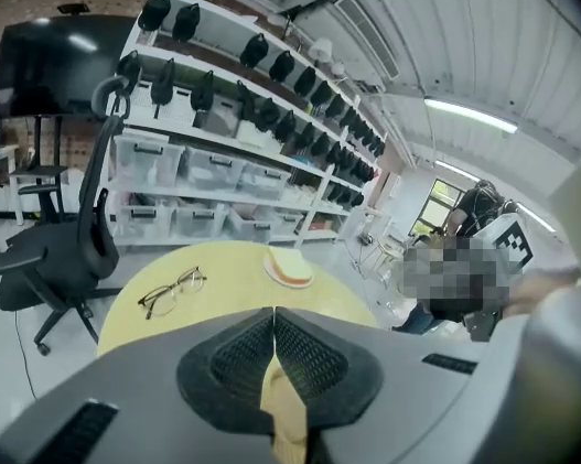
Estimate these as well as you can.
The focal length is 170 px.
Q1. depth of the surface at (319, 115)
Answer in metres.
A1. ~1.63 m

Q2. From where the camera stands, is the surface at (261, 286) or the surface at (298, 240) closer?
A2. The surface at (261, 286)

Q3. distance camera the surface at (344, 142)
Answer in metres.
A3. ~1.73 m

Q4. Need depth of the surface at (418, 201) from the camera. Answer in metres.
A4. ~4.68 m

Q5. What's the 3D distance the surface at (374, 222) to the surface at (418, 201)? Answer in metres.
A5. ~2.30 m

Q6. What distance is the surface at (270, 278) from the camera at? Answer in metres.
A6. ~0.42 m

